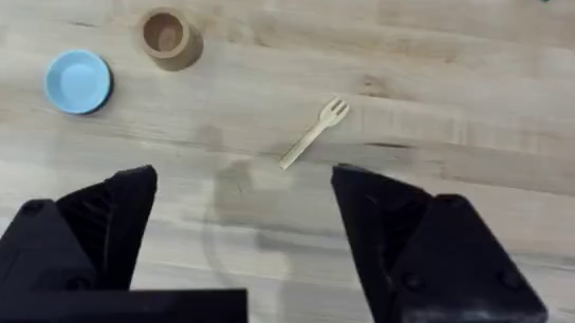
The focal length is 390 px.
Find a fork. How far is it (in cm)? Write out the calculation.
Pixel: (316, 134)
Edges: (279, 166), (345, 100)
Apparent size = √((345 − 279)² + (166 − 100)²) = 93 px
Physical size ≈ 11.4 cm
Distance from the camera = focal length × physical size ÷ apparent size = 390 × 11.4 ÷ 93 = 47.8 cm
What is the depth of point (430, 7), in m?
0.483
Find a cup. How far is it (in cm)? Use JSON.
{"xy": [165, 36], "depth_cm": 45.2}
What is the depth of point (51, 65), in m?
0.465
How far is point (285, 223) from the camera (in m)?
0.471
